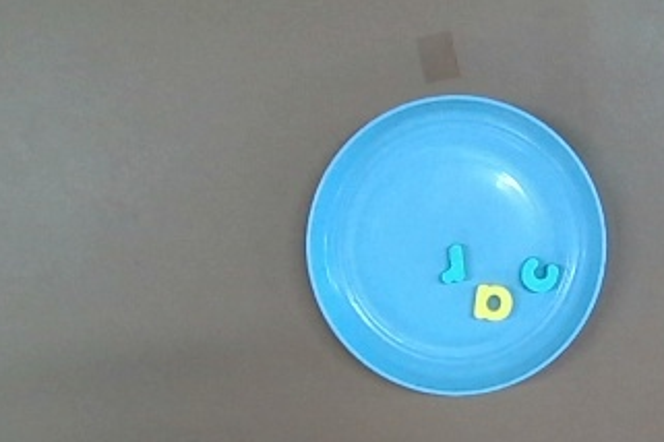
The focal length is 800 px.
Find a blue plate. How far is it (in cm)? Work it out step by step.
Pixel: (456, 228)
Opposite edges: (389, 111), (523, 379)
Span in the image = √((523 − 389)² + (379 − 111)²) = 300 px
True span ≈ 19.9 cm
Depth = focal length × true span ÷ span in the image = 800 × 19.9 ÷ 300 = 53.1 cm
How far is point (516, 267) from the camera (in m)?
0.548
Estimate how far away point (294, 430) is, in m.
0.577
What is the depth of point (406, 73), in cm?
53.2
